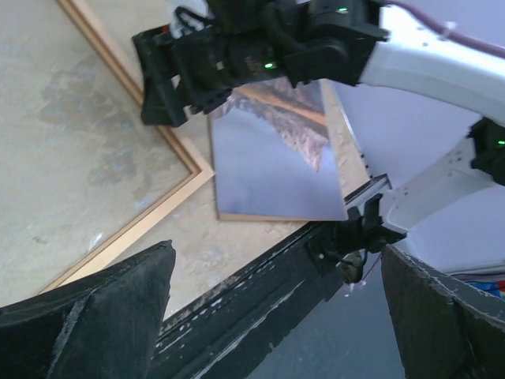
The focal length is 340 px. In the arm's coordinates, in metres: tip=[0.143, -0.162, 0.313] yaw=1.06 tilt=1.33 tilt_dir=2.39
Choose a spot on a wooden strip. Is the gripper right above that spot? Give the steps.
Wooden strip: pixel (115, 249)
Going straight down, the gripper lands at: (82, 294)
Gap right in the picture: about 0.022 m
Gap up in the picture: about 0.051 m
Picture right, in the arm's axes = (cos(yaw), sin(yaw)) = (cos(1.06), sin(1.06)) = (0.489, 0.872)
Picture up, in the arm's axes = (-sin(yaw), cos(yaw)) = (-0.872, 0.489)
Move = gap right * picture right + gap up * picture up = 0.022 * (0.489, 0.872) + 0.051 * (-0.872, 0.489) = (-0.034, 0.044) m
New position = tip + move = (0.143, -0.162) + (-0.034, 0.044) = (0.109, -0.118) m
Length of the move = sqrt((-0.034)^2 + 0.044^2) = 0.056 m
Lined up (within 0.02 m)? 0.056 >= 0.02, so no
